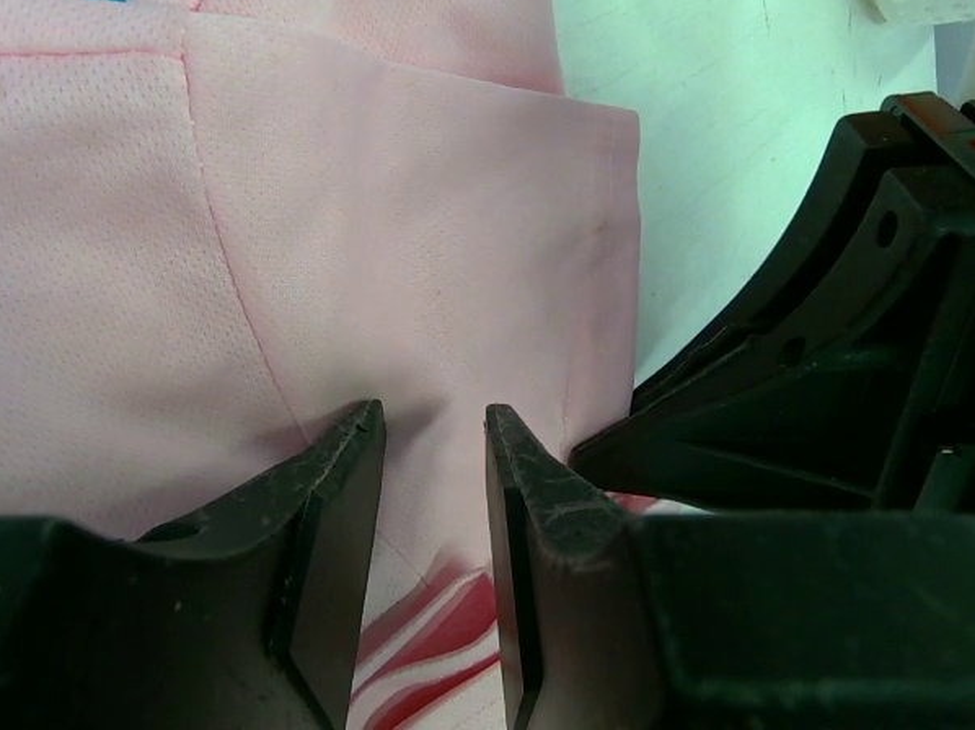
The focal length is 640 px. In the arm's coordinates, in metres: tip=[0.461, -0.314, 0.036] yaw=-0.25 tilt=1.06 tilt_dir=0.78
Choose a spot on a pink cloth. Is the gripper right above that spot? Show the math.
Pink cloth: at (235, 224)
Spot straight below the gripper: (401, 411)
Gap right in the image ≈ -0.044 m
Gap up in the image ≈ 0.041 m
Image right, in the arm's axes = (cos(yaw), sin(yaw)) = (cos(-0.25), sin(-0.25)) = (0.969, -0.247)
Image up, in the arm's axes = (-sin(yaw), cos(yaw)) = (0.247, 0.969)
Move = gap right * image right + gap up * image up = -0.044 * (0.969, -0.247) + 0.041 * (0.247, 0.969) = (-0.033, 0.051) m
New position = tip + move = (0.461, -0.314) + (-0.033, 0.051) = (0.428, -0.263) m
Length of the move = sqrt((-0.033)^2 + 0.051^2) = 0.061 m
Lined up (within 0.02 m)? 0.061 >= 0.02, so no
